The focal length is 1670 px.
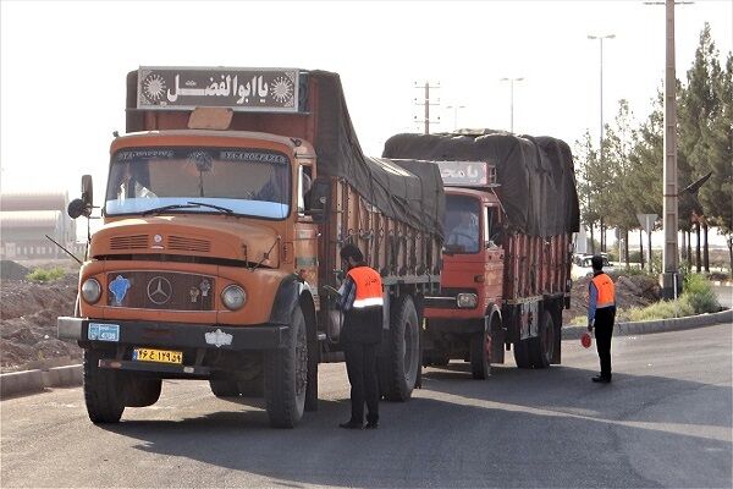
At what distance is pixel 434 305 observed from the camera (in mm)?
23203

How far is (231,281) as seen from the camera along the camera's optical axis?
15.3 meters

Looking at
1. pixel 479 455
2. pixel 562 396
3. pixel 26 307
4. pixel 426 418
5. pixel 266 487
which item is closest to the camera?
pixel 266 487

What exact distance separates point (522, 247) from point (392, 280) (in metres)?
6.45

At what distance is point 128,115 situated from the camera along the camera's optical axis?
17.6 meters

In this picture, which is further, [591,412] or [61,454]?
[591,412]

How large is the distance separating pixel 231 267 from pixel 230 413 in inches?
108

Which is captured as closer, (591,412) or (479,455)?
(479,455)

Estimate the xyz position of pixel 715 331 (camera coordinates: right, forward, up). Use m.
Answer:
(7.95, 38.03, -1.99)

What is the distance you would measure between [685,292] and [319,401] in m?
29.5

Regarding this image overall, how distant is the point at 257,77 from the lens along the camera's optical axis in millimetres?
16734

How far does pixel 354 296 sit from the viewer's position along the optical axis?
1600cm

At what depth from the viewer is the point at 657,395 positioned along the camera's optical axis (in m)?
21.0

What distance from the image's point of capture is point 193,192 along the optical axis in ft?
53.0

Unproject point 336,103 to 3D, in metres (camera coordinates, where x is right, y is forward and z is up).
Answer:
(-0.31, 17.20, 1.46)

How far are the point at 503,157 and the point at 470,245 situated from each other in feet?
7.47

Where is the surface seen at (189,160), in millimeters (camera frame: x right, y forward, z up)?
(-1724, 16281, 817)

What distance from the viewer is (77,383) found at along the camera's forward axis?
21.5 metres

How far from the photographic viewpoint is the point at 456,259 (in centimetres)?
2341

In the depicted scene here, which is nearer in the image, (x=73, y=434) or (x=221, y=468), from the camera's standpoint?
(x=221, y=468)

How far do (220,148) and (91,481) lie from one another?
523cm

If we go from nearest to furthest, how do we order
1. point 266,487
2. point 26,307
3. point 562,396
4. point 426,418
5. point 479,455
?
point 266,487 < point 479,455 < point 426,418 < point 562,396 < point 26,307

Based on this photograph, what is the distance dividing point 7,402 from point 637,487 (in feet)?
28.1
